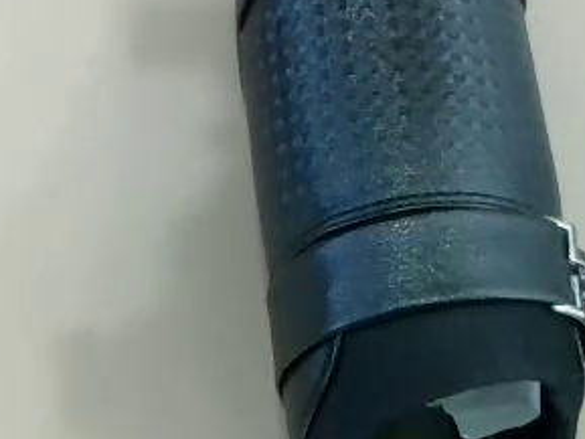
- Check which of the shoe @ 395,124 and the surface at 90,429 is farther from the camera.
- The surface at 90,429
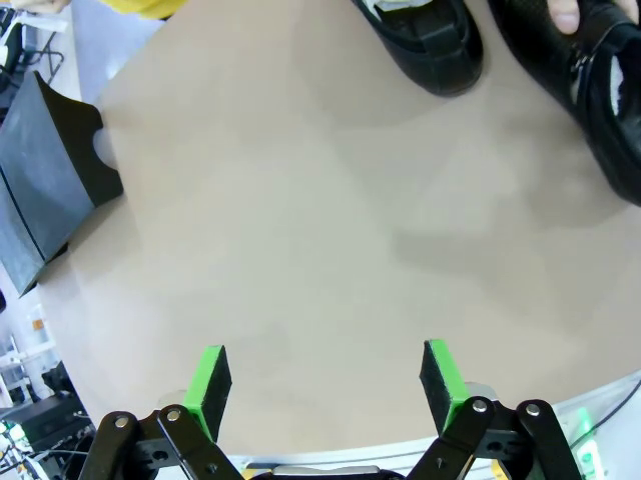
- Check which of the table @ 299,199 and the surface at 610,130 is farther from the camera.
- The table @ 299,199
